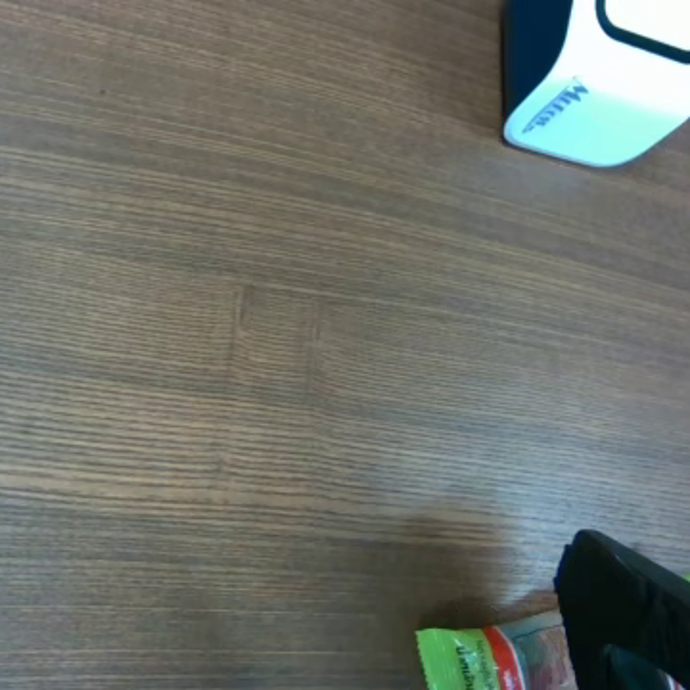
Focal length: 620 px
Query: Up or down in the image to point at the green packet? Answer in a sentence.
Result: Move the hand down.
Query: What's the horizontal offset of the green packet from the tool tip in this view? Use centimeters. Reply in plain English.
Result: 9.9 centimeters to the right to line up with the green packet.
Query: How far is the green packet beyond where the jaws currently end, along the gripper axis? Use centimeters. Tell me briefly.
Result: Still 9.5 centimeters.
